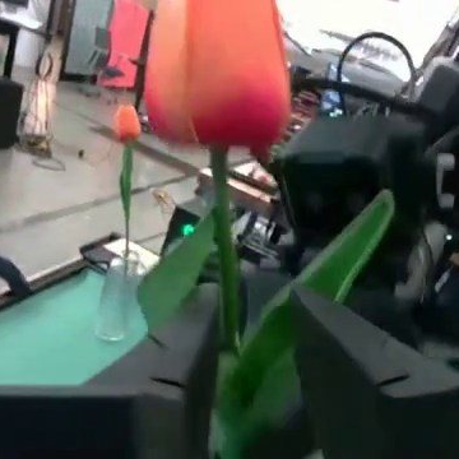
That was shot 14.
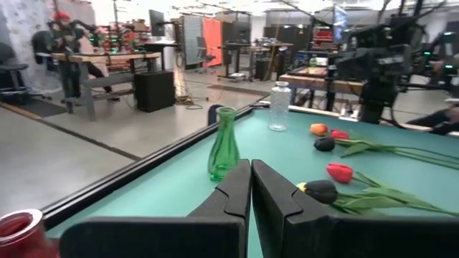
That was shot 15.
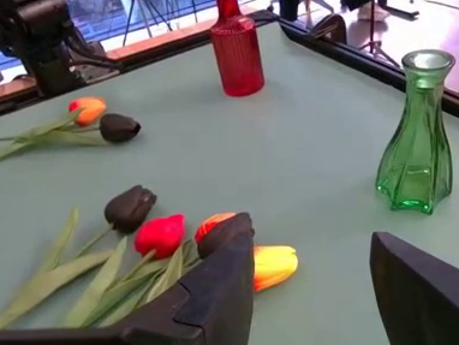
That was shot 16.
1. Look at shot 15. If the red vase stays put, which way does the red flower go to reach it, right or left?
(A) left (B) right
(A) left
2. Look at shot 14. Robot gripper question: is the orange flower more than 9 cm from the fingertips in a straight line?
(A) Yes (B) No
(B) No
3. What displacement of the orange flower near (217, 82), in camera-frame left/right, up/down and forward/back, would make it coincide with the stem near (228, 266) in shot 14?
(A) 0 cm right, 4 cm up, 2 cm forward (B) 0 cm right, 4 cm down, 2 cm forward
(B) 0 cm right, 4 cm down, 2 cm forward
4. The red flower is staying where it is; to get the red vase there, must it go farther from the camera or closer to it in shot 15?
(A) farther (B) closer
(A) farther
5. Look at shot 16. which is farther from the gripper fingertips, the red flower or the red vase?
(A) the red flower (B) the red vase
(B) the red vase
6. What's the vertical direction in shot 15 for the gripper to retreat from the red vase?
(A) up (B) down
(A) up
